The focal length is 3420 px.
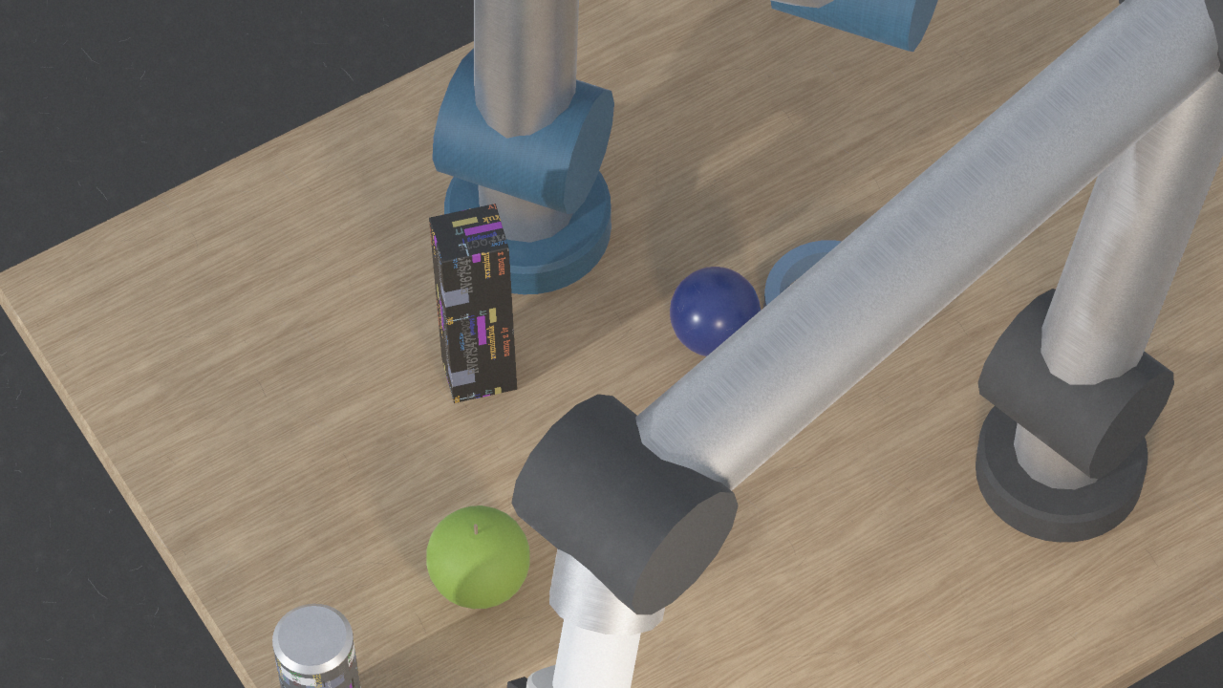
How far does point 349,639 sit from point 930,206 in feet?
1.633

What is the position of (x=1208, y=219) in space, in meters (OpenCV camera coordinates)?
(0.453, -0.095, 2.592)

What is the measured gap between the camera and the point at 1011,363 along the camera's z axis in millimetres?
2345

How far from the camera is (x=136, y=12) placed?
12.686ft

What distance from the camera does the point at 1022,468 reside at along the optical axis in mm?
2430

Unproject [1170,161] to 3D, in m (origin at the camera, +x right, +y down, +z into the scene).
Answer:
(0.356, -0.116, 2.173)

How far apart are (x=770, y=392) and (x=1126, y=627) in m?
0.488

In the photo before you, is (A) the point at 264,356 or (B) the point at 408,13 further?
(B) the point at 408,13

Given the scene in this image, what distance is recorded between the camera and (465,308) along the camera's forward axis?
240.8 cm

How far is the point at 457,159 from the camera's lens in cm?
246.7

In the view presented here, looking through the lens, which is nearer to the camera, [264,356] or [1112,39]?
[1112,39]

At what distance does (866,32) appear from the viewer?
2.409 m

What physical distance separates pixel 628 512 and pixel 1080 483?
0.528 metres

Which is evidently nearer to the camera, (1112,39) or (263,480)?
(1112,39)

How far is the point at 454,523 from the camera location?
7.796ft

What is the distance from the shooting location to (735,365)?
2.032m

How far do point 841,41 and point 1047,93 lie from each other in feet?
2.073
